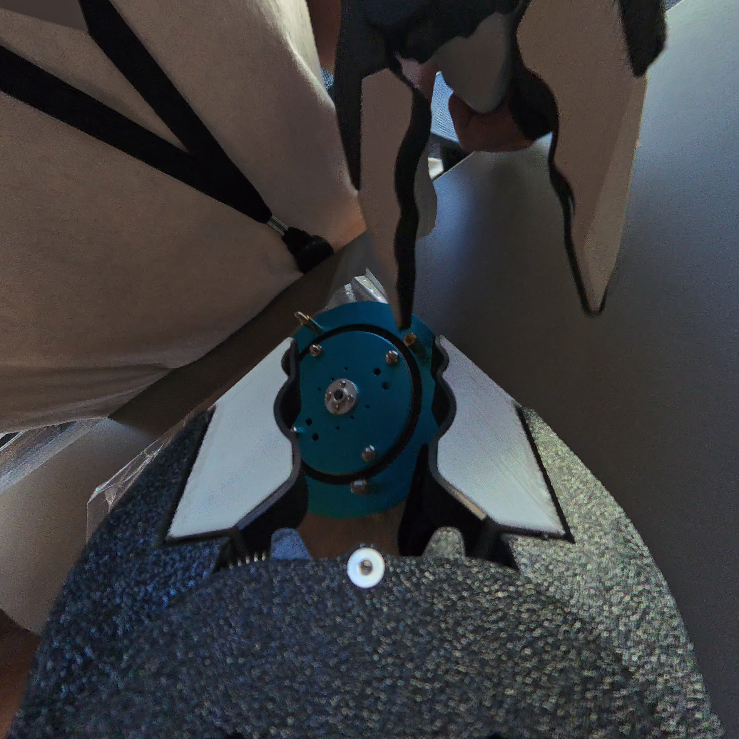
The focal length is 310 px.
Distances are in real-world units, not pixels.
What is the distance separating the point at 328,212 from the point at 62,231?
0.16 meters

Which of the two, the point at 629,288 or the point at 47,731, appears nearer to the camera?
the point at 47,731

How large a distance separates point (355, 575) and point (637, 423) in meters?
0.15

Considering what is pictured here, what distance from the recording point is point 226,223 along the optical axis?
203 millimetres

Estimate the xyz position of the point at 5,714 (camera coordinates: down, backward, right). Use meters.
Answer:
(0.196, -0.176, -0.206)

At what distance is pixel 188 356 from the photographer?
0.27m

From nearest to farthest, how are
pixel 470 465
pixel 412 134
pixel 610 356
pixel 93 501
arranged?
1. pixel 470 465
2. pixel 412 134
3. pixel 610 356
4. pixel 93 501

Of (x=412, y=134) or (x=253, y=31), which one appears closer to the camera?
(x=412, y=134)

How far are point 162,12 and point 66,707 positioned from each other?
0.23 m

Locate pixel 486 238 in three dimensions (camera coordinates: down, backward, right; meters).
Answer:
(-0.083, -0.197, 0.074)

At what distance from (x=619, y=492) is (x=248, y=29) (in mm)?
281

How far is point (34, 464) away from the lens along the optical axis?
4.747 feet

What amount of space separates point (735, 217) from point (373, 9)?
0.18 m

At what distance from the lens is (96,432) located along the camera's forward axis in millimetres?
310

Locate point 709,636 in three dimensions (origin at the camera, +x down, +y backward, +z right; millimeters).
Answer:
(92, -107, 118)

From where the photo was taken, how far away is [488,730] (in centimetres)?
3.7

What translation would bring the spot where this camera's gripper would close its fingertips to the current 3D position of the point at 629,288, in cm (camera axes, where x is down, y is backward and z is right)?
(-2.5, -0.1, 13.0)

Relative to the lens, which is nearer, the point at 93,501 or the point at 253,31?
the point at 253,31

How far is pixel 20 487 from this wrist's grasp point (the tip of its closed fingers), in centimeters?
44.5

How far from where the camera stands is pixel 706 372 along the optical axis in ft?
0.43

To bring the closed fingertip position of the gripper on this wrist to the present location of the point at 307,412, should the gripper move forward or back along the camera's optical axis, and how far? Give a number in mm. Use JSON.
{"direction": "forward", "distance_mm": 26}

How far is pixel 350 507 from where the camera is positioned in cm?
15.2

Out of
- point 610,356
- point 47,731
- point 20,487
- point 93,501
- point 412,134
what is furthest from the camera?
point 20,487

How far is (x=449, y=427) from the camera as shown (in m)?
0.09

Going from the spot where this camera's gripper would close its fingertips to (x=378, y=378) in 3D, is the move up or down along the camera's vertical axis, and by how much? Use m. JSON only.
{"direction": "down", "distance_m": 0.020}

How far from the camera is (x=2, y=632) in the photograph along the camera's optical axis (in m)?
0.22

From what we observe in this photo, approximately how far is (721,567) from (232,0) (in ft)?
1.03
